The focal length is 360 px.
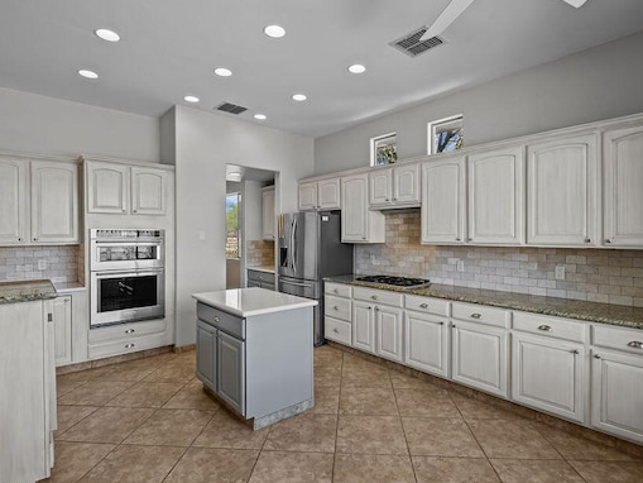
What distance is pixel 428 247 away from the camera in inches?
165

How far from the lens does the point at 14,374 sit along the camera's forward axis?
193cm

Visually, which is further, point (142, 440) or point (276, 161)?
point (276, 161)

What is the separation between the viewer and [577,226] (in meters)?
2.71

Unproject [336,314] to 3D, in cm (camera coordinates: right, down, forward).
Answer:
(20, 92, 450)

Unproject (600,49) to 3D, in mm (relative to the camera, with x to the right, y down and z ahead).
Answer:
(2281, -1563, 2846)

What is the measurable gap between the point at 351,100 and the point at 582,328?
323 cm

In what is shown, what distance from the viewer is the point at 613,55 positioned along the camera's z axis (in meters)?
2.79

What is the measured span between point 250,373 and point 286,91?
296 centimetres

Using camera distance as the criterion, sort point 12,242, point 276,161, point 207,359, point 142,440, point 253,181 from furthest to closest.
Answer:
point 253,181
point 276,161
point 12,242
point 207,359
point 142,440

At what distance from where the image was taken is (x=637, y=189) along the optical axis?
7.96 ft

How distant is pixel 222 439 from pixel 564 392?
2.49 m

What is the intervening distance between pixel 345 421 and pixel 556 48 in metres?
3.51

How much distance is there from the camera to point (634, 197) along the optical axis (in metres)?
2.44

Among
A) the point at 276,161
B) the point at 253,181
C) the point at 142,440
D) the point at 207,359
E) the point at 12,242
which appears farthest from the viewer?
the point at 253,181

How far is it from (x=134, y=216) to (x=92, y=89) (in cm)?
142

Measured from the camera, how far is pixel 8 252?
3983 millimetres

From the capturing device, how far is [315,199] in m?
5.27

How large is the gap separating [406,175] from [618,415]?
2.77 metres

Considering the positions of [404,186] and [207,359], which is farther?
[404,186]

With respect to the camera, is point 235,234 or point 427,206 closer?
point 427,206

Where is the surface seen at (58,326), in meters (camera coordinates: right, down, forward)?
(-2.73, 0.89, 3.79)

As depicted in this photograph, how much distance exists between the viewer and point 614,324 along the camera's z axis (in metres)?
2.30
